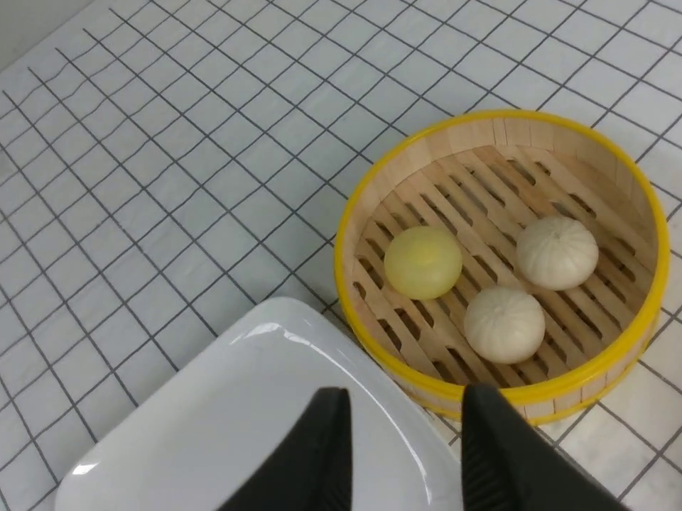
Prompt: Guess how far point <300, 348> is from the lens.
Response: Point <300, 348> sits about 19.4 in away.

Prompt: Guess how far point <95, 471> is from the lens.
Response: Point <95, 471> sits about 19.1 in away.

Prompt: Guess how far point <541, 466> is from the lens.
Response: Point <541, 466> sits about 3.3 in away.

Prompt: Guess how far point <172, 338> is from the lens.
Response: Point <172, 338> sits about 21.6 in away.

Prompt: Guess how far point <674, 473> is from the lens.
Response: Point <674, 473> sits about 15.2 in away.

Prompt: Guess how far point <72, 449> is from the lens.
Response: Point <72, 449> sits about 20.6 in away.

